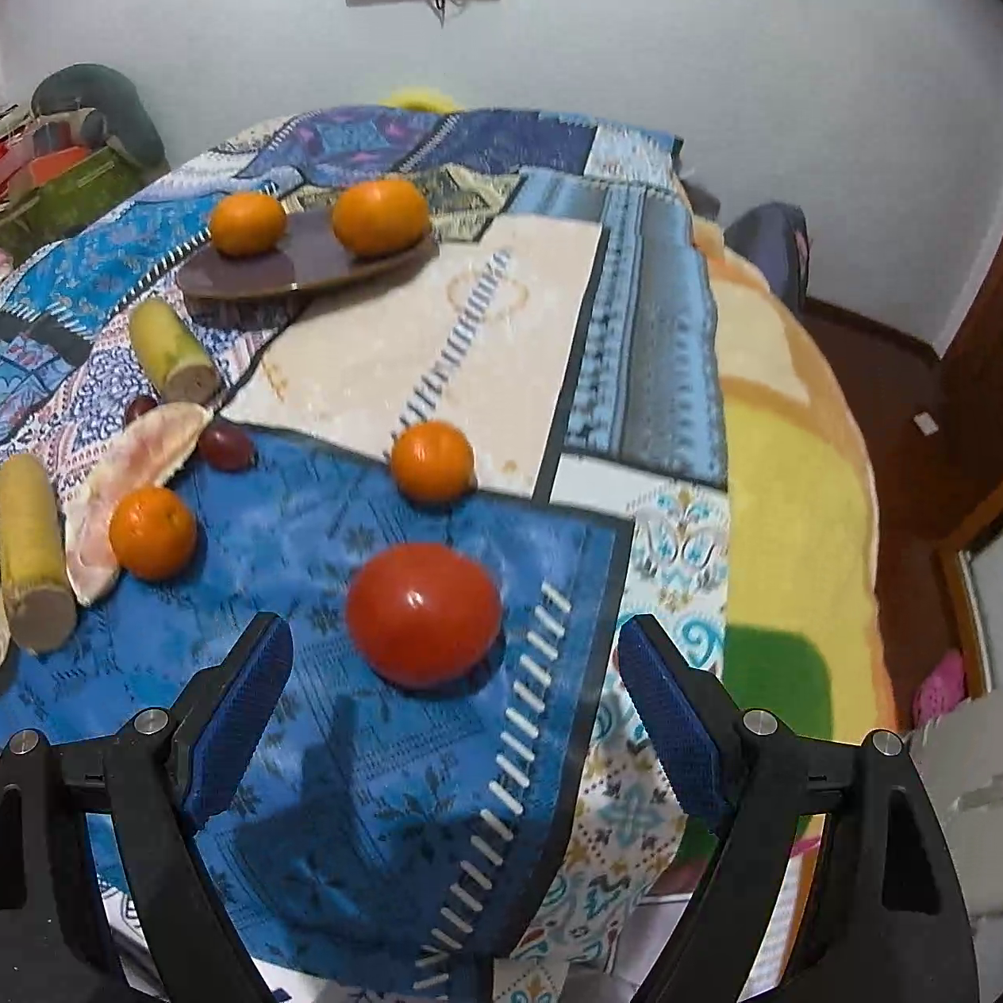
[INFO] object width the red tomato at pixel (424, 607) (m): 0.05
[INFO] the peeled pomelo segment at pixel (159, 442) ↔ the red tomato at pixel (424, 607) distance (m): 0.15
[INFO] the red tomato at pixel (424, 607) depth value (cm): 14
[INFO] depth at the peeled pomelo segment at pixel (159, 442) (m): 0.20
